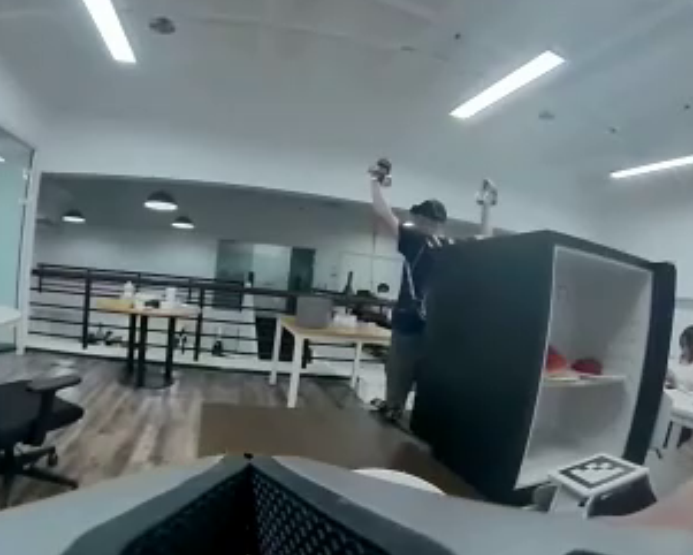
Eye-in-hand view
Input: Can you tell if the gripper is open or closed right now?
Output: It's not clear from this view.
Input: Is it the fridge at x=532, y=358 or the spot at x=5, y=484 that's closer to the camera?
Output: fridge at x=532, y=358
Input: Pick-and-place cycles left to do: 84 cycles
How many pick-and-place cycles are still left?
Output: 84 cycles
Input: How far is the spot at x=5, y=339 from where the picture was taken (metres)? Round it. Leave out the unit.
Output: 2.4
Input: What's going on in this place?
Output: This is a bright indoor workspace with wood-look flooring, tables, a black office chair and a dark railing in the background. Someone in a dark top and cap stands with both arms raised behind a dark, open-fronted cabinet that looks like a small fridge. A black-and-white square marker sits near the front of it.
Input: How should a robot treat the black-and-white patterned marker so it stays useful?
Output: Hold it by the edges, keeping the pattern uncovered.
